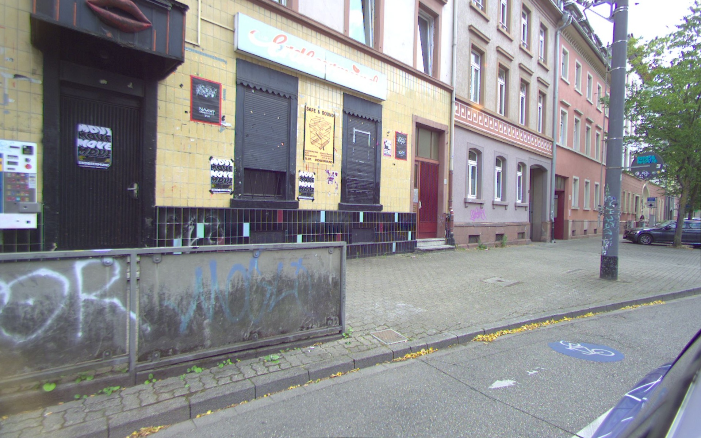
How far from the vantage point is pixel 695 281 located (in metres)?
8.30

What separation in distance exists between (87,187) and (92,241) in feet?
2.53

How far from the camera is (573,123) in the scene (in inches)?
813

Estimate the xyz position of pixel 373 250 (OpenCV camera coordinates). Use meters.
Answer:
(0.71, 0.89, 9.21)

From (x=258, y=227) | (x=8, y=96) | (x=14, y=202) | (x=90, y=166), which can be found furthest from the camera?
(x=258, y=227)

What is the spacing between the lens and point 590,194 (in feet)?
78.2

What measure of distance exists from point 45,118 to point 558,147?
2048cm

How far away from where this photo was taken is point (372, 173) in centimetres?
935

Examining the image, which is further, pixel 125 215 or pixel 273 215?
pixel 273 215

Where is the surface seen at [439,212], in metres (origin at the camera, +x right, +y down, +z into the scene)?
(3.06, -0.06, 11.86)

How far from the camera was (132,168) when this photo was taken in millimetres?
5750

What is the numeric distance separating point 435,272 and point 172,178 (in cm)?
535

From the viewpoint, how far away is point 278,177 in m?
7.68

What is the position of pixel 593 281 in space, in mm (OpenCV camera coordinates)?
(5282, 1374, 7733)

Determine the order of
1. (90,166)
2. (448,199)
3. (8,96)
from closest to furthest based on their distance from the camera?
(8,96), (90,166), (448,199)

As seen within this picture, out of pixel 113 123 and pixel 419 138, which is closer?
pixel 113 123

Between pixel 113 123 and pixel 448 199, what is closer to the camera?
pixel 113 123

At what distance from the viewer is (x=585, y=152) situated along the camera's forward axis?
72.6 feet

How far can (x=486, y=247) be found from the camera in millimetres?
12844

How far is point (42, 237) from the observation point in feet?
15.8

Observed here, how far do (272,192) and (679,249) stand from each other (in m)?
19.7

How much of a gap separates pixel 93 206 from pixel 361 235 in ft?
18.5

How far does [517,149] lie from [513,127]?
0.99 m
